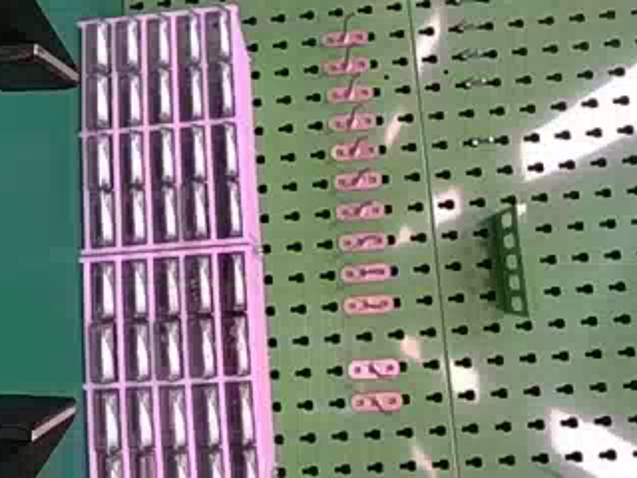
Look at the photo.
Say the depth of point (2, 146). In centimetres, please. around 40.3 centimetres
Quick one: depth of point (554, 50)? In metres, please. around 0.724 metres
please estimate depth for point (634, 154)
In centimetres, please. around 71.1 centimetres
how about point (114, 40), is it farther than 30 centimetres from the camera yes
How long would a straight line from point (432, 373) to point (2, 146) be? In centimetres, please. around 63.2 centimetres
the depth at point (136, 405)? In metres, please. around 0.512 metres
